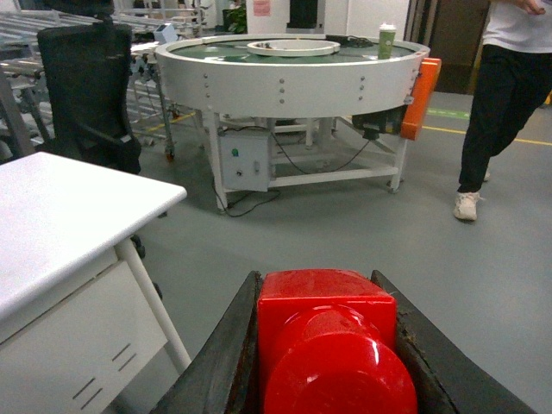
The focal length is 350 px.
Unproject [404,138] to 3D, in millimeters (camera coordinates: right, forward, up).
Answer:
(699, 1945, 434)

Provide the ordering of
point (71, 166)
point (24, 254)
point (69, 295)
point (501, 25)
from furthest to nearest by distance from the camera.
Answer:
point (501, 25) → point (71, 166) → point (69, 295) → point (24, 254)

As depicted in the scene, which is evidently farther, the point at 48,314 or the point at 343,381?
the point at 48,314

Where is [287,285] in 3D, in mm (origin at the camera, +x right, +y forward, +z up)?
(2, 84, -17)

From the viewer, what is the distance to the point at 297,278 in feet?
0.293

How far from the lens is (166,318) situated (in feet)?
2.829

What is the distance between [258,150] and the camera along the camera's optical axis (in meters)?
1.827

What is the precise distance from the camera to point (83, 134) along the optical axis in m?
1.408

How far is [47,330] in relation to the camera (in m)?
0.630

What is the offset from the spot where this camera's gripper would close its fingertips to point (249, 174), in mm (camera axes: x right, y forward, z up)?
(-179, 1805, 246)

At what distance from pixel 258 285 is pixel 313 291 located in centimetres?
3.3

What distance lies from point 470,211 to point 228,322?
7.219ft

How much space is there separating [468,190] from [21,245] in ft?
6.917

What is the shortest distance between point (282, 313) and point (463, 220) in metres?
2.211

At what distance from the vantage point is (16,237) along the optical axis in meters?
0.575

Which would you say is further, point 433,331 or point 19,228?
point 19,228

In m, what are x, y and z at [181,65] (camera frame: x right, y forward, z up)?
(-0.491, 1.712, 0.742)

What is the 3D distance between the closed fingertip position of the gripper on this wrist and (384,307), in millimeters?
27

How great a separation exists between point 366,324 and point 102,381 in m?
0.844

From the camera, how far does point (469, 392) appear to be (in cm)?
6.2

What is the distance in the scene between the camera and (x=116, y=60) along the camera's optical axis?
4.824ft

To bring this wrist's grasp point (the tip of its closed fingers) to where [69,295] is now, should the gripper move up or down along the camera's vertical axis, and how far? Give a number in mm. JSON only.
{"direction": "down", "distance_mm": 130}

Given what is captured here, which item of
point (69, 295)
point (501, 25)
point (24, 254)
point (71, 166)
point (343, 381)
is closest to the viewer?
point (343, 381)

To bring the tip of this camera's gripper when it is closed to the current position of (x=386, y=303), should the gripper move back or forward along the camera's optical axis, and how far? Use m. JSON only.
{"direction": "back", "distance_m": 0.022}

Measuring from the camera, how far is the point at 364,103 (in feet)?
5.544

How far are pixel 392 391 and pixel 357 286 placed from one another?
2.6 centimetres

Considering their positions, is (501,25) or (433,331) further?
(501,25)
